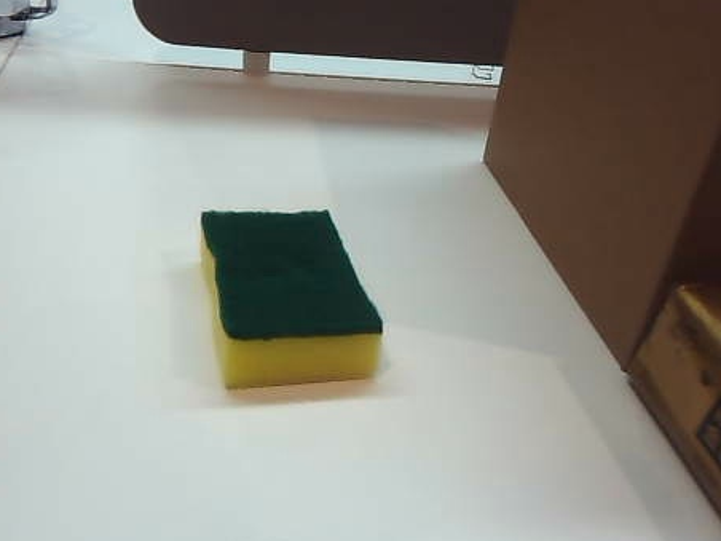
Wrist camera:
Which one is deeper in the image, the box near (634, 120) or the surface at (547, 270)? The surface at (547, 270), by depth.
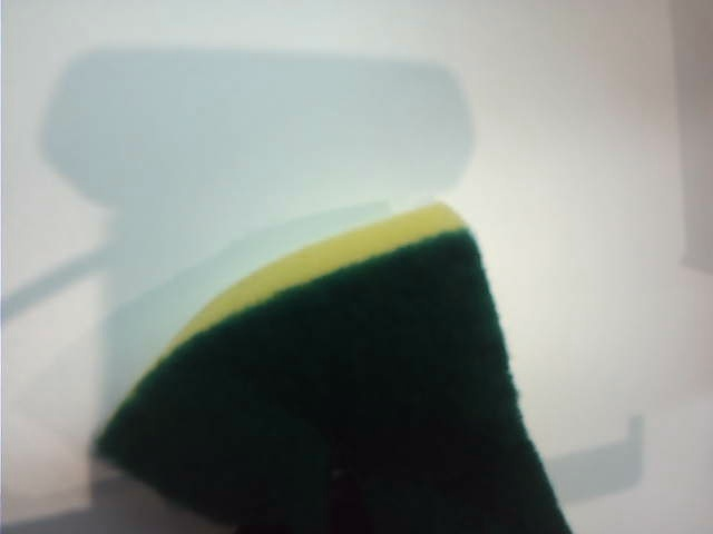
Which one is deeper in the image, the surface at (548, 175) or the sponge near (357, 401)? The surface at (548, 175), by depth.
